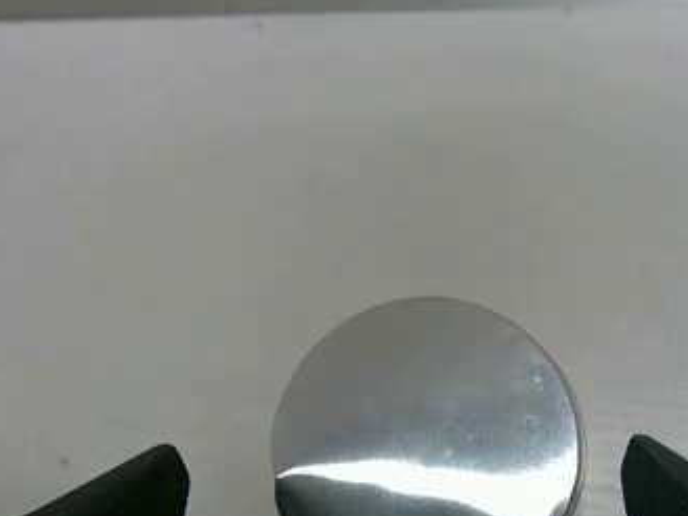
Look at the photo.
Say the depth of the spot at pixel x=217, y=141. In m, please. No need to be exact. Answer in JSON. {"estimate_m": 0.36}
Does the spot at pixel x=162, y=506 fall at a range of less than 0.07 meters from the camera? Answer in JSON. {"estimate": false}
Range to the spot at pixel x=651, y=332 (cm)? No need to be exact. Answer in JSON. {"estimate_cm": 29}
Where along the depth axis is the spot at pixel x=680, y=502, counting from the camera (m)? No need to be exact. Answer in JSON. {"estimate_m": 0.11}
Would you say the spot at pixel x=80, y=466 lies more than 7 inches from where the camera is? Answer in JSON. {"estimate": true}
